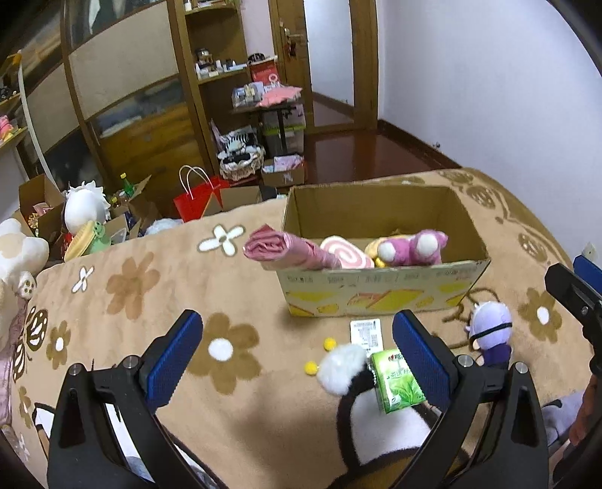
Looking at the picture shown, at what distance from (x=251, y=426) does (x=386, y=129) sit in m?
2.311

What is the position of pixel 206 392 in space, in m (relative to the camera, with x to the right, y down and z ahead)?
(-0.113, 0.182, 0.230)

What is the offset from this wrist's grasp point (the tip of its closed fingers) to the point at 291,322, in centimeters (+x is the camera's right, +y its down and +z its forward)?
(-0.9, 6.7, 16.5)

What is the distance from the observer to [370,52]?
4.585 ft

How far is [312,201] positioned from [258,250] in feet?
0.578

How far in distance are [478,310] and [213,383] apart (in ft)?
1.172

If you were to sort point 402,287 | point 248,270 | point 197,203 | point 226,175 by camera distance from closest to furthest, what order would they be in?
1. point 402,287
2. point 248,270
3. point 197,203
4. point 226,175

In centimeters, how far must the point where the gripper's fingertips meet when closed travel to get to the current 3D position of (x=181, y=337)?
6.8

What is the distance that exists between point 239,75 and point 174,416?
153.2 centimetres

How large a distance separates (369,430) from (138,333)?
353 millimetres

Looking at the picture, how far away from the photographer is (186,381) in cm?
23.9

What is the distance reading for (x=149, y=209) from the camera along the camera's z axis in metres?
1.033

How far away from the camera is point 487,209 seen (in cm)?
38.7

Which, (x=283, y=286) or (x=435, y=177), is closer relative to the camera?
(x=283, y=286)

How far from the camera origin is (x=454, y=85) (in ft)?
3.188

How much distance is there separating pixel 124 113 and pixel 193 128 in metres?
0.480

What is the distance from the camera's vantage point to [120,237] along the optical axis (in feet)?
2.346

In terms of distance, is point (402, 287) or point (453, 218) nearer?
point (402, 287)

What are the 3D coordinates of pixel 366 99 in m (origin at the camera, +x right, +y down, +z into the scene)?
(0.620, -1.328, 1.737)

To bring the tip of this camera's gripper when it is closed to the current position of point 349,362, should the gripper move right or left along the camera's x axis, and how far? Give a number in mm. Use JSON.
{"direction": "right", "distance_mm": 53}

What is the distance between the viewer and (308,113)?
171.2 centimetres

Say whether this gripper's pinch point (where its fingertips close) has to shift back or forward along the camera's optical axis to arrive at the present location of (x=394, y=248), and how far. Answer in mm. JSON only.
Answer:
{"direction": "forward", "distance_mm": 77}

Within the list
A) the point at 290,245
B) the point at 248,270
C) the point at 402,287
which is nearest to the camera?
the point at 290,245

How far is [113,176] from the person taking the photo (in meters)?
1.077

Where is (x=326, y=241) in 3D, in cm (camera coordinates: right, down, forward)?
(3.8, -0.6, 30.5)

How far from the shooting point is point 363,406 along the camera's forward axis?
0.209m

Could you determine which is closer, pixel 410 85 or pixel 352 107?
pixel 410 85
